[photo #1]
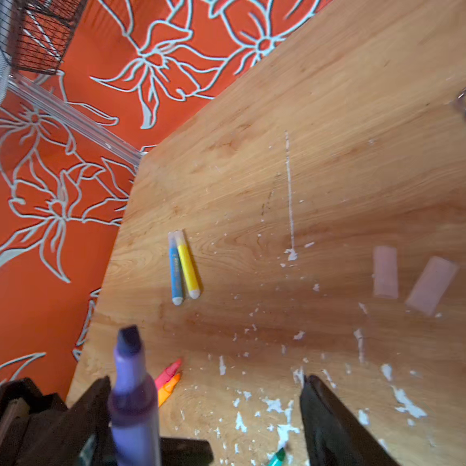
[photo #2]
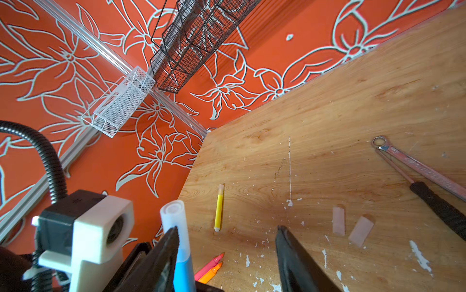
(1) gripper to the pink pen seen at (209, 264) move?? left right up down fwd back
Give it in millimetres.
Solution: Left 40 mm / down 329 mm / forward 160 mm.
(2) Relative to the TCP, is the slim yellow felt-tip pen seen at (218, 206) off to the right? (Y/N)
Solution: N.
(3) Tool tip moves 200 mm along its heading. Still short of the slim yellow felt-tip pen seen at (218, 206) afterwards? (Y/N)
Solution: Y.
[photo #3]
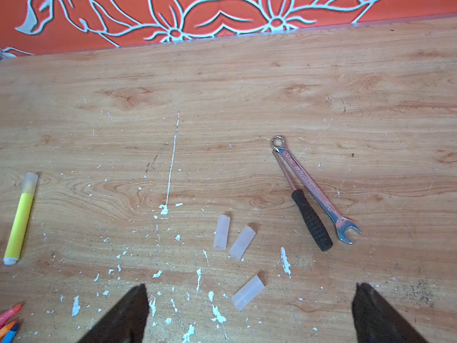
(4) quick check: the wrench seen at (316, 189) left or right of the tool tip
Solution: Right.
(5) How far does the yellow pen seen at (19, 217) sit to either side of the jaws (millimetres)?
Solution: Left 337 mm.
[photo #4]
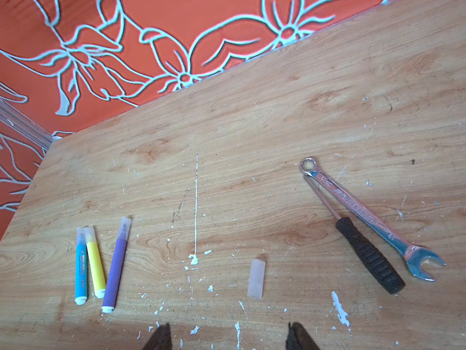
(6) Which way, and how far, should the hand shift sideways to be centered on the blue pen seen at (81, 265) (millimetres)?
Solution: Left 234 mm.
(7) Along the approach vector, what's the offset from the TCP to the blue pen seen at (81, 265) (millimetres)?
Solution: Around 240 mm.
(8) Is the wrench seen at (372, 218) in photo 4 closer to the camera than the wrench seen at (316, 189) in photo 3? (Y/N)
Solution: Y.
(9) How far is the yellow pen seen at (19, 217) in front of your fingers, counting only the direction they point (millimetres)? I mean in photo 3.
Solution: Around 234 mm.
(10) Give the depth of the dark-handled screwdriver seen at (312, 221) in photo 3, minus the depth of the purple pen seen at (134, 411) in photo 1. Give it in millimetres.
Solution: 212 mm.
